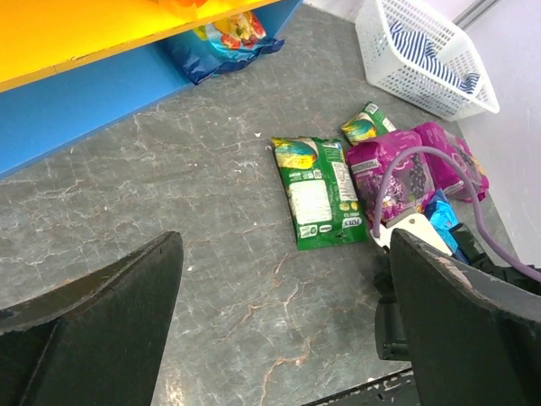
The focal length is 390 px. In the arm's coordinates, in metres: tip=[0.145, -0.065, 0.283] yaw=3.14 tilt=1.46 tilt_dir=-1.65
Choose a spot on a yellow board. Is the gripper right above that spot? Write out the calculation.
Yellow board: at (1, 30)
Spot straight below the gripper: (123, 349)
Offset right in the picture ≈ -0.150 m
Offset up in the picture ≈ 0.177 m
Picture right, in the arm's axes = (cos(yaw), sin(yaw)) = (cos(3.14), sin(3.14)) = (-1.000, 0.002)
Picture up, in the arm's axes = (-sin(yaw), cos(yaw)) = (-0.002, -1.000)
Move = offset right × picture right + offset up × picture up = -0.150 × (-1.000, 0.002) + 0.177 × (-0.002, -1.000) = (0.150, -0.177) m
Goal = tip + move = (0.145, -0.065) + (0.150, -0.177) = (0.295, -0.242) m
Length of the move = √(0.150² + (-0.177)²) = 0.232 m
Lined up (within 0.02 m)? 0.232 ≥ 0.02, so no
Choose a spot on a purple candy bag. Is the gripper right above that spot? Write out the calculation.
Purple candy bag: at (372, 154)
Spot straight below the gripper: (123, 349)
Offset right in the picture ≈ 0.279 m
Offset up in the picture ≈ 0.283 m
Picture right, in the arm's axes = (cos(yaw), sin(yaw)) = (cos(3.14), sin(3.14)) = (-1.000, 0.002)
Picture up, in the arm's axes = (-sin(yaw), cos(yaw)) = (-0.002, -1.000)
Move = offset right × picture right + offset up × picture up = 0.279 × (-1.000, 0.002) + 0.283 × (-0.002, -1.000) = (-0.280, -0.282) m
Goal = tip + move = (0.145, -0.065) + (-0.280, -0.282) = (-0.135, -0.347) m
Length of the move = √((-0.280)² + (-0.282)²) = 0.397 m
Lined up (within 0.02 m)? 0.397 ≥ 0.02, so no
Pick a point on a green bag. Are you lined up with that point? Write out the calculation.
Green bag: at (327, 214)
Spot straight below the gripper: (123, 349)
Offset right in the picture ≈ 0.230 m
Offset up in the picture ≈ 0.194 m
Picture right, in the arm's axes = (cos(yaw), sin(yaw)) = (cos(3.14), sin(3.14)) = (-1.000, 0.002)
Picture up, in the arm's axes = (-sin(yaw), cos(yaw)) = (-0.002, -1.000)
Move = offset right × picture right + offset up × picture up = 0.230 × (-1.000, 0.002) + 0.194 × (-0.002, -1.000) = (-0.230, -0.194) m
Goal = tip + move = (0.145, -0.065) + (-0.230, -0.194) = (-0.085, -0.259) m
Length of the move = √((-0.230)² + (-0.194)²) = 0.301 m
Lined up (within 0.02 m)? 0.301 ≥ 0.02, so no
